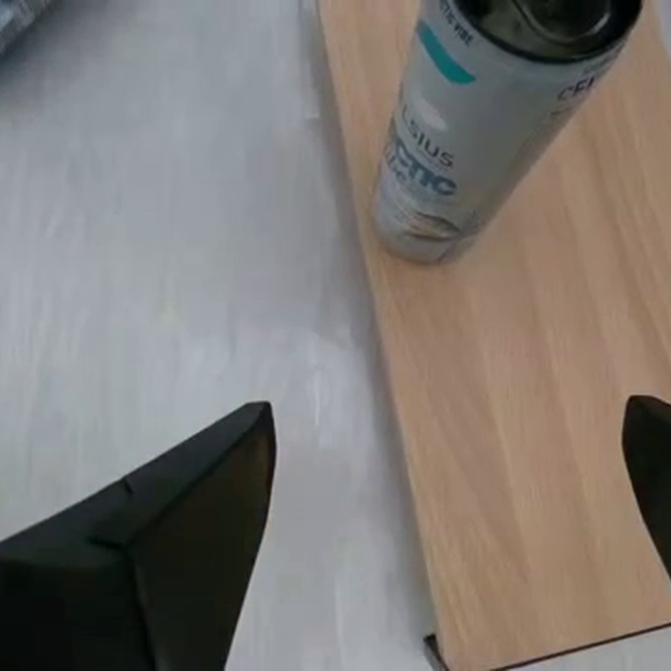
Q1. Pulling the board at (586, 314) toward the side edge of the photo it's farthest from: right or left?
A1. Left.

Q2. With 12 o'clock as straight ahead, which is closer to the direction of the board at (586, 314) for a viewer in front of the camera looking back at it: 3 o'clock or 9 o'clock?
A2. 9 o'clock.

